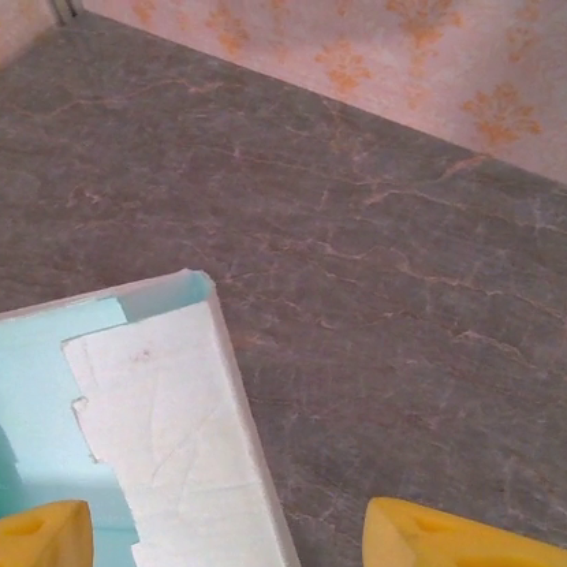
does the box located at x=172, y=452 fall within 6.2 centimetres of gripper tips
Options: No | Yes
Answer:
Yes
